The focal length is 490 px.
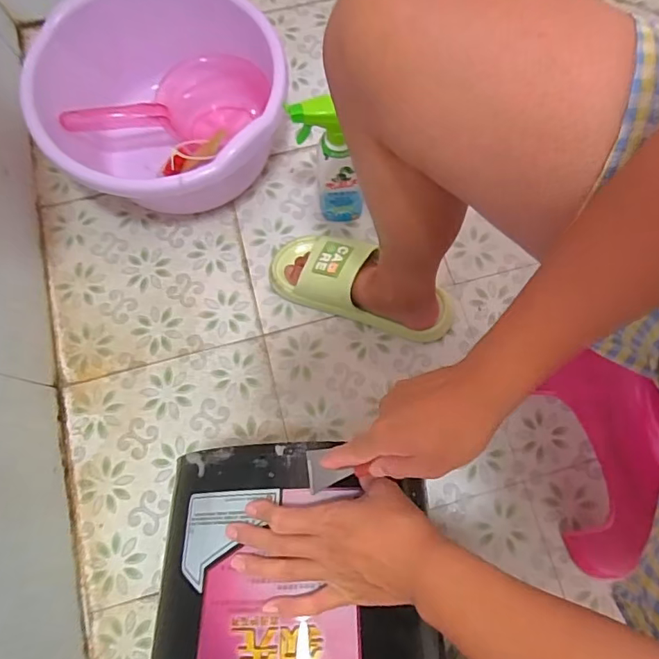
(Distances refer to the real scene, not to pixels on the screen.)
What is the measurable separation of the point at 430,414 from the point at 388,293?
34.0 centimetres

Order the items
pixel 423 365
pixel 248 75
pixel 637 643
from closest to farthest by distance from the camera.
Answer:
1. pixel 637 643
2. pixel 423 365
3. pixel 248 75

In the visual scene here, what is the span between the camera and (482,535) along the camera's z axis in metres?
0.642

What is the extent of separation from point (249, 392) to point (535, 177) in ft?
1.685

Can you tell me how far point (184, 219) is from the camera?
0.805 m

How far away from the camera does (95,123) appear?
74.3 cm

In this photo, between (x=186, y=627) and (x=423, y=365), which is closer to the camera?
(x=186, y=627)

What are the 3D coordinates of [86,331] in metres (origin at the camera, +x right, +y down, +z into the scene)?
(-0.361, 0.003, 0.763)

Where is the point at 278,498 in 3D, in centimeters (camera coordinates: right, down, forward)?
(-4.1, 14.0, 41.1)

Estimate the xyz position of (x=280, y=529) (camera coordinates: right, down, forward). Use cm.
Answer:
(-3.7, 15.2, 37.9)

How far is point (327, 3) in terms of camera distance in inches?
36.52

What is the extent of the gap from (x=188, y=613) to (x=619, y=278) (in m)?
0.448

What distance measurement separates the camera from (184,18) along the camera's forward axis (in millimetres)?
757

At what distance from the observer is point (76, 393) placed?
0.735 m

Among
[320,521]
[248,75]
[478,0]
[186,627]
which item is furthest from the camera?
[248,75]

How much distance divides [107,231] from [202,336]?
0.242 metres

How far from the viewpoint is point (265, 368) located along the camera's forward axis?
72.8 centimetres

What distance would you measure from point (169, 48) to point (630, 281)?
79.4cm

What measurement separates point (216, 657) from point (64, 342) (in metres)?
0.540

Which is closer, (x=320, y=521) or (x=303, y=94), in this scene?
(x=320, y=521)

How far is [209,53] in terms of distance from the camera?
31.30 inches

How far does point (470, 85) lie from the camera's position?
0.949 ft

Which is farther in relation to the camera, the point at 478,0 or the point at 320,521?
the point at 320,521
